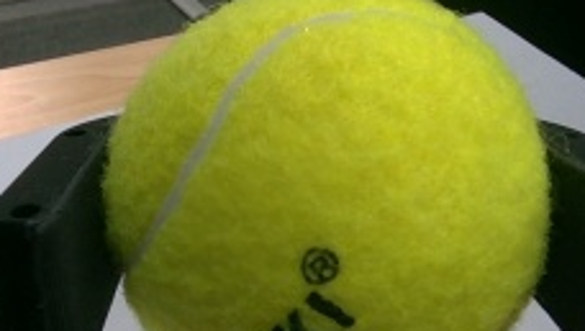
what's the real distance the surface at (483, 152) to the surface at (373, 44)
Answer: 2.0 centimeters.
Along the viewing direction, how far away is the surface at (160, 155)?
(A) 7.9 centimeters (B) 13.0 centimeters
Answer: A
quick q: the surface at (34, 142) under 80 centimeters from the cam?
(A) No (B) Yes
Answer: B
